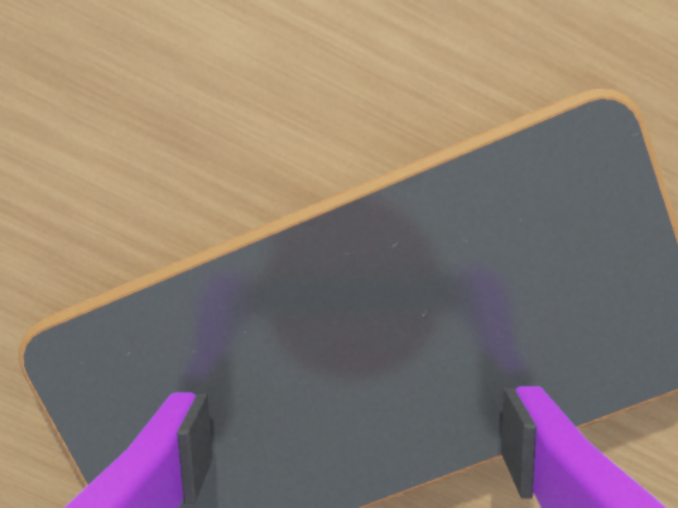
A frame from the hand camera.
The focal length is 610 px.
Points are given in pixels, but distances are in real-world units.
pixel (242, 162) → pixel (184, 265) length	1.0 inches
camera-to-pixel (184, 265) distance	5.1 inches
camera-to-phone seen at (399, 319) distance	5.1 inches
